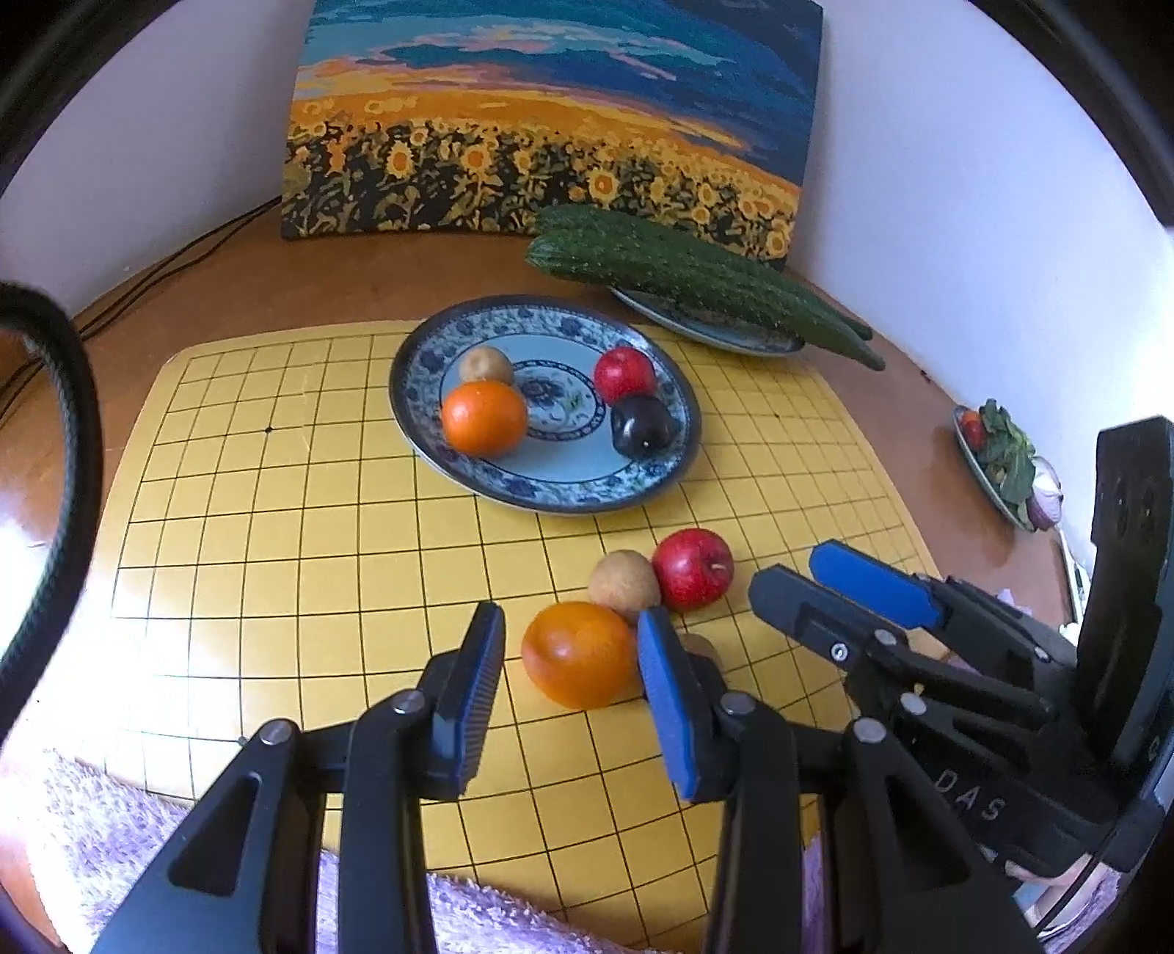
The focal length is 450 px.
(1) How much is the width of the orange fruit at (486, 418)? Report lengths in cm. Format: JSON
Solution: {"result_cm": 3.3}
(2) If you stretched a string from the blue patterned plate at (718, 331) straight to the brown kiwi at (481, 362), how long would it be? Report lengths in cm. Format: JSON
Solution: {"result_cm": 18.8}
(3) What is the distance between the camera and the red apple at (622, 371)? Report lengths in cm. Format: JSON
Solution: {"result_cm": 19.6}
